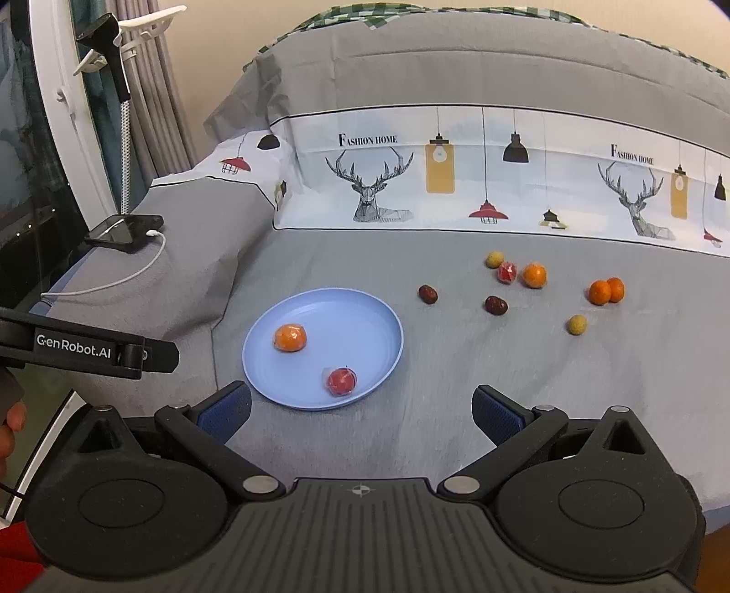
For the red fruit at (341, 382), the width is 3 centimetres.
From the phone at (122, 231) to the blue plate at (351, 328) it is 37 centimetres.
